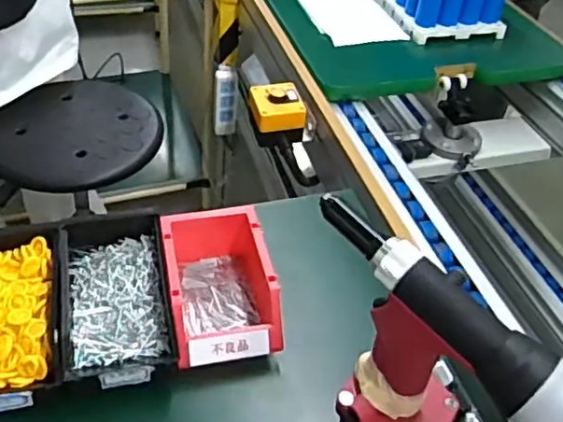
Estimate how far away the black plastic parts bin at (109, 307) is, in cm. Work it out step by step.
Endpoints: (117, 215), (117, 371)
Physical span ≈ 16.1 cm
Apparent span = 371 - 215 = 156 px
Focal length ≈ 610 px
Depth = focal length * physical span / apparent span = 610 * 16.1 / 156 = 63.0 cm
